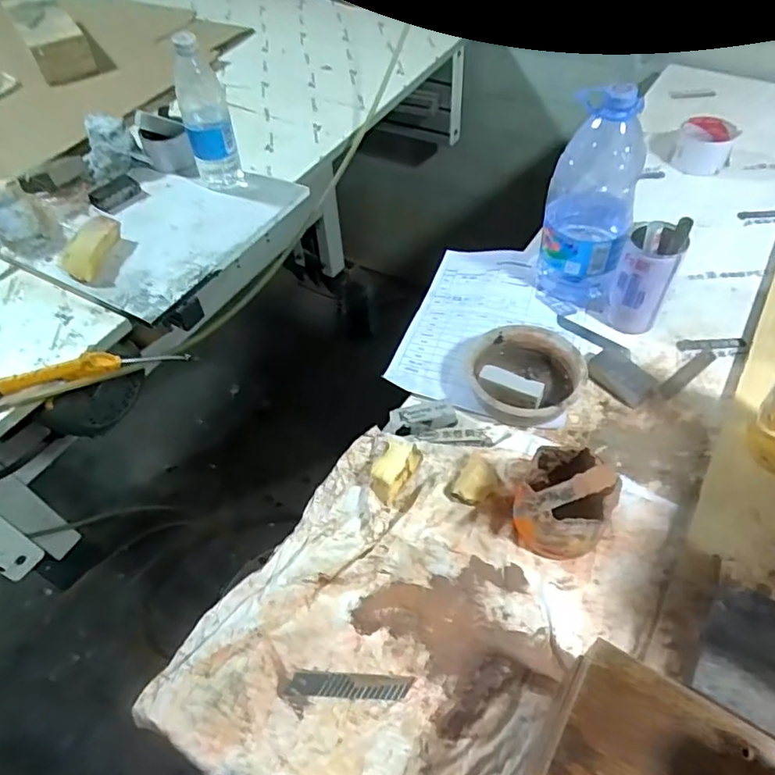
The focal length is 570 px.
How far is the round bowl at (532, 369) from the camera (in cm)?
63.7
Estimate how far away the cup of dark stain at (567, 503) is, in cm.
50.9
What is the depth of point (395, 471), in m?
0.546
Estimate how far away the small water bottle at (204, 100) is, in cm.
81.3
